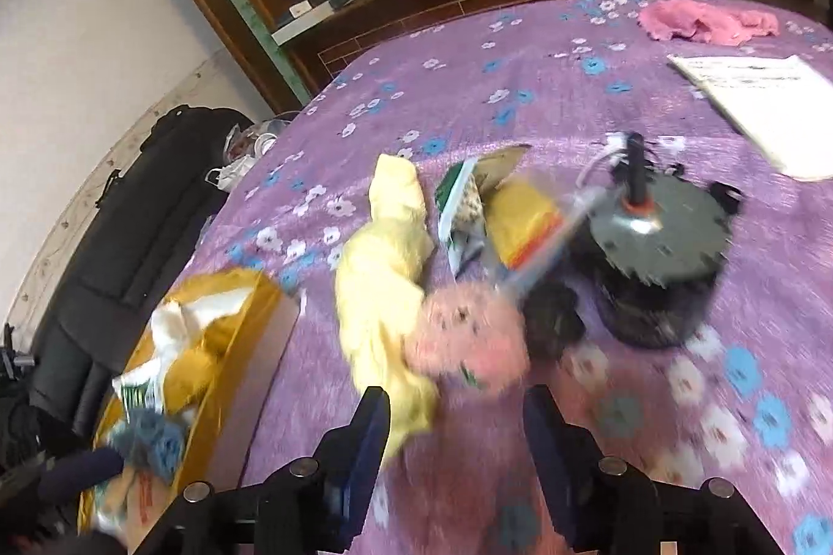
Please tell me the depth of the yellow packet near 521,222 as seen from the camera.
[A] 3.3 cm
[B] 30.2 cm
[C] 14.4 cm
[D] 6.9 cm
C

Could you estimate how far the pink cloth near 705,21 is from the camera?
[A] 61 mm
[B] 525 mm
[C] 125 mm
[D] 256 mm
D

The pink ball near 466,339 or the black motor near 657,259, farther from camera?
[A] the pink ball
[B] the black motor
A

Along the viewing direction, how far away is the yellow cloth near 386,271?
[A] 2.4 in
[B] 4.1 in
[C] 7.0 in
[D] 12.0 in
C

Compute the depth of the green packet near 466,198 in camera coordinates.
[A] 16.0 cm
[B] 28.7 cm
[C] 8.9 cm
A

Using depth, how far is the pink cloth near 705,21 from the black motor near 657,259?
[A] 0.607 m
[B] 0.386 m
B

